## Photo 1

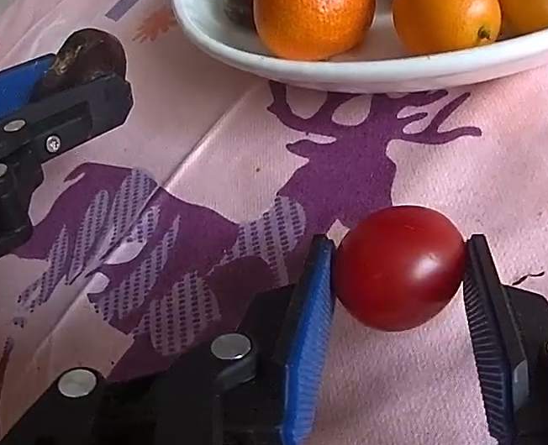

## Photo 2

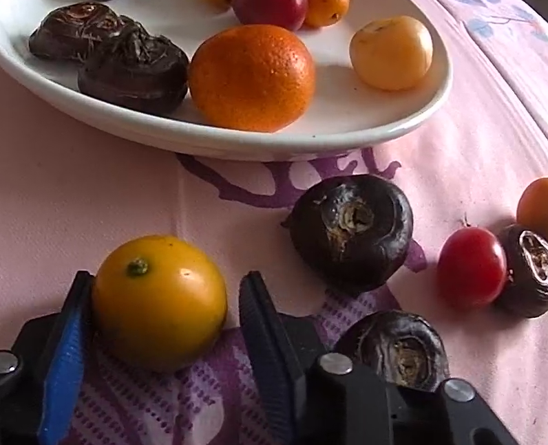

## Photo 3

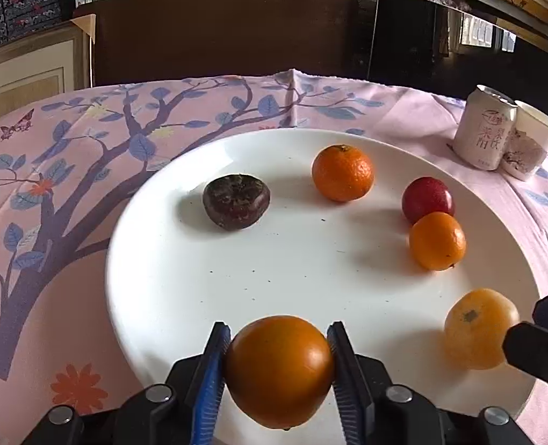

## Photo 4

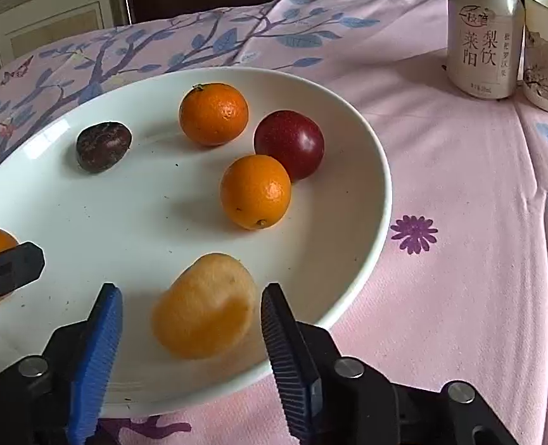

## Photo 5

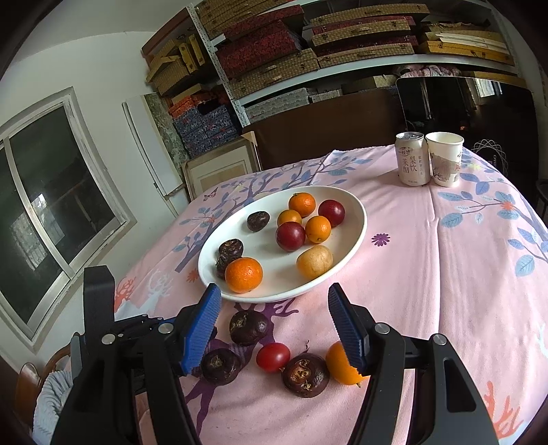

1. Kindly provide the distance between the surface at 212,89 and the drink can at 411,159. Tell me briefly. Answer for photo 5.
About 173.9 cm.
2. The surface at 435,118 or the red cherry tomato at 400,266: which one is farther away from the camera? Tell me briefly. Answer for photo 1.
The surface at 435,118 is deeper.
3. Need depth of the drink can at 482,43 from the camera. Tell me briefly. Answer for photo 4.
It's roughly 23.7 cm from the lens.
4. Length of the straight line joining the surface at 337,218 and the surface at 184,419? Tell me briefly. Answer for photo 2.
Around 7.9 cm, point to point.
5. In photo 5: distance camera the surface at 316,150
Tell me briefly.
Looks like 109.1 cm.
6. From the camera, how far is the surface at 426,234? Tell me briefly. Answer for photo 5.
About 22.3 cm.
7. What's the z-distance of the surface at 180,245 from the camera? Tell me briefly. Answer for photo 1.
Around 19.0 cm.
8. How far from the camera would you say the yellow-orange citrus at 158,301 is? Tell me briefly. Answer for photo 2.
It's 9.7 cm away.
